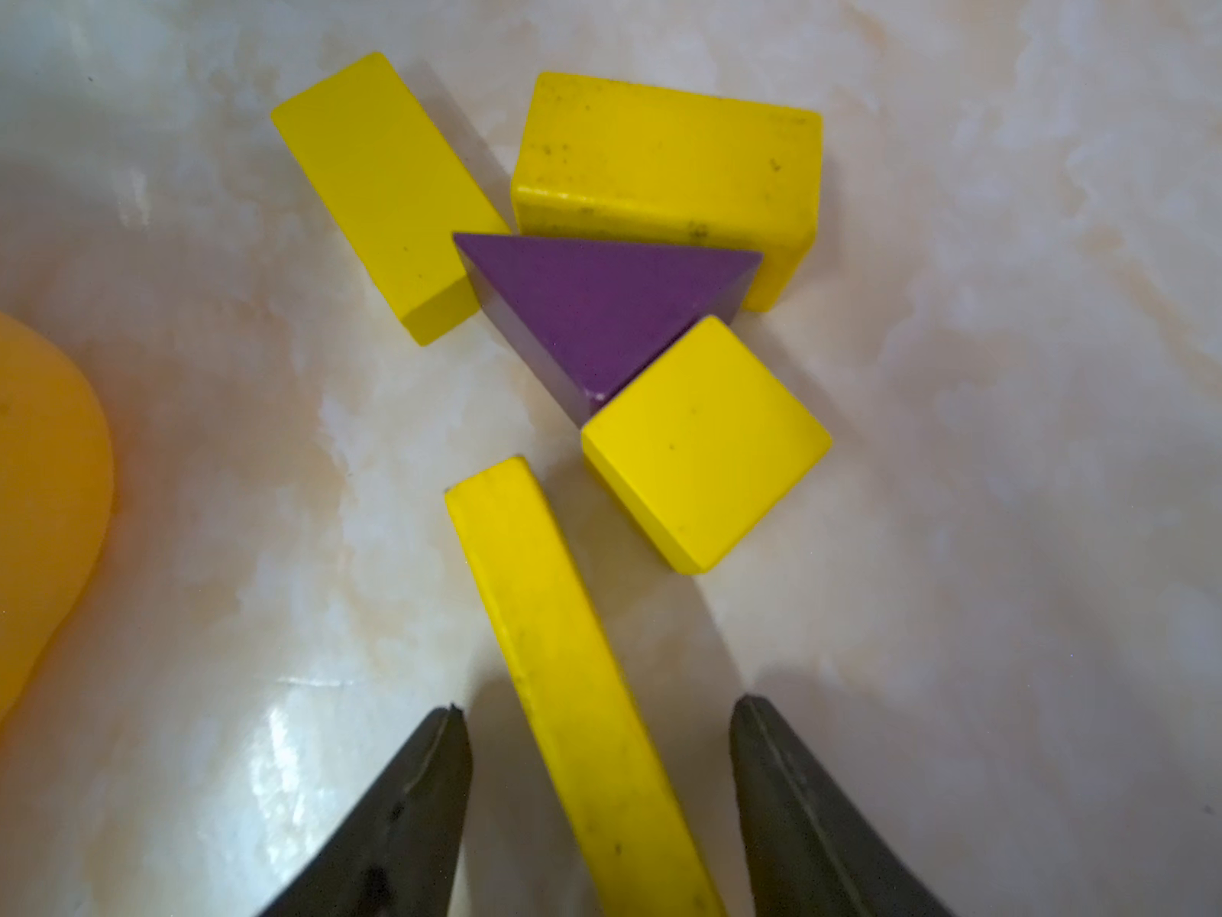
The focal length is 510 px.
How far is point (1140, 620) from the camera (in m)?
0.10
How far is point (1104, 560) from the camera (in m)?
0.11
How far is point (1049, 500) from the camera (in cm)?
11.1
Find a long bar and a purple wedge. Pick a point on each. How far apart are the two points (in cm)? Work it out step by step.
Long bar: at (558, 634), depth ≈ 7.7 cm
Purple wedge: at (599, 310), depth ≈ 9.0 cm
Offset in the image plane ≈ 4.9 cm
Depth offset = 9.0 - 7.7 = 1.3 cm
Straight-line distance = sqrt(offset in the image plane^2 + depth offset^2) = sqrt(4.9^2 + 1.3^2) = 5.1 cm
